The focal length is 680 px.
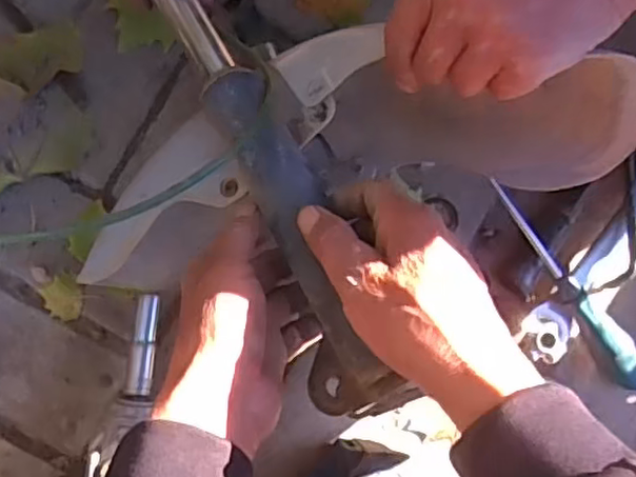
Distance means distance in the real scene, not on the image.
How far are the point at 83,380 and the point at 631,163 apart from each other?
49.1 cm

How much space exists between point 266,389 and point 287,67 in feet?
0.662

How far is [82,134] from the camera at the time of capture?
55.2cm

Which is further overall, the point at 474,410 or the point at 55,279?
the point at 55,279

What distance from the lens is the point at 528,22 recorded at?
0.310 metres

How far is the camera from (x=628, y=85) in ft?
1.207

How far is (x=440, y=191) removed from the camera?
600 millimetres

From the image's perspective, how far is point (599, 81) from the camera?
38.4 centimetres

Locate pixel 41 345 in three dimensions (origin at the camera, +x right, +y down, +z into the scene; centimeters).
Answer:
(-22.6, 8.8, 53.5)

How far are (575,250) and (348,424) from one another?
0.825ft

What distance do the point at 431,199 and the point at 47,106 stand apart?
0.334 meters

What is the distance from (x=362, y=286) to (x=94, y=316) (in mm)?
309

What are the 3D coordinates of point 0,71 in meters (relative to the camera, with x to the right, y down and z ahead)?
(-0.267, -0.141, 0.548)

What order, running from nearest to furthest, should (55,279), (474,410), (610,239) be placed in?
(474,410), (55,279), (610,239)

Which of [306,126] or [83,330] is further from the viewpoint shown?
[83,330]

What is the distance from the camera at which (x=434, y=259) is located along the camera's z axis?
1.031 ft

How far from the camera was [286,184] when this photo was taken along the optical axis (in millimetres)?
384

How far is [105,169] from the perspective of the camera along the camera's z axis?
558mm

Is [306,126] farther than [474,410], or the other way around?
[306,126]

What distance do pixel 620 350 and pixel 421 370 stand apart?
346 mm

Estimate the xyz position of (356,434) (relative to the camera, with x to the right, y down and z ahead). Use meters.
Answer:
(0.030, 0.159, 0.556)

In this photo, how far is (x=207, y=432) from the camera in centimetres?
30.6

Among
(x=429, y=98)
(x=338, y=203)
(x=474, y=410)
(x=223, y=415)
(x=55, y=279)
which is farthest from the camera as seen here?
(x=55, y=279)
